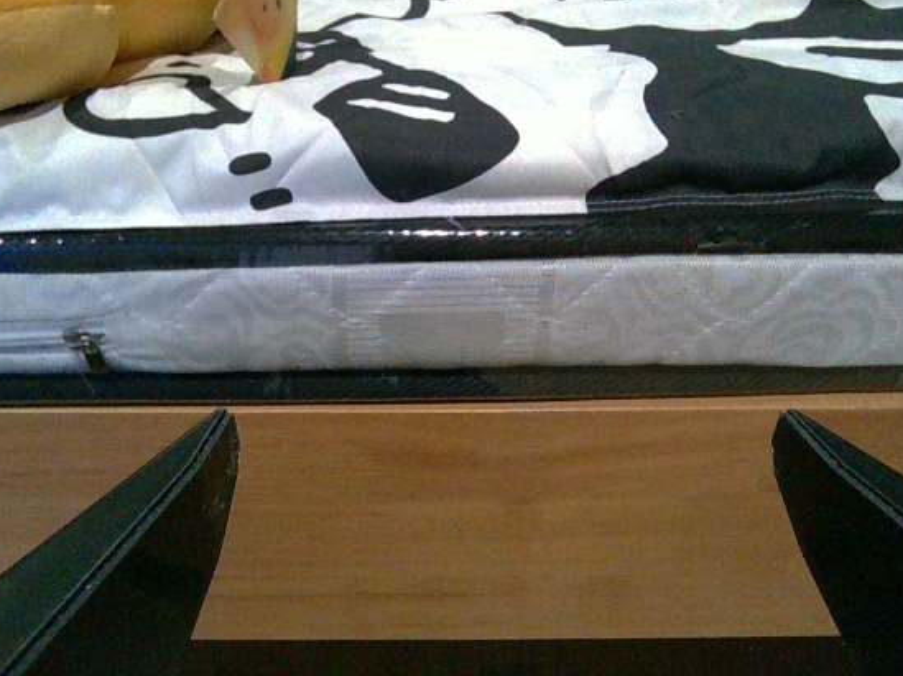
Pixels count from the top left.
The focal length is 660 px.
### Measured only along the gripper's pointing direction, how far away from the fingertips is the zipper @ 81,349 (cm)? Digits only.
13.5

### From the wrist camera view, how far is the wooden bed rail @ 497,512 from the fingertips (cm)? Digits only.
18.0

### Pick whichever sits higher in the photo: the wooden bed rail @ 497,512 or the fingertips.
the fingertips

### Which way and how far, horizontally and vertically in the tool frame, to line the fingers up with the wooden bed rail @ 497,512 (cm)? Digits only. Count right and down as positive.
1.2, 14.2

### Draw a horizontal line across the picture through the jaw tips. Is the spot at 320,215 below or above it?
above

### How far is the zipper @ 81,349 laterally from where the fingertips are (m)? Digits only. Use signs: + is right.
-0.154

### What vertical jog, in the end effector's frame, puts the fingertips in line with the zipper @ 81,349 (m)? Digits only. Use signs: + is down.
0.080

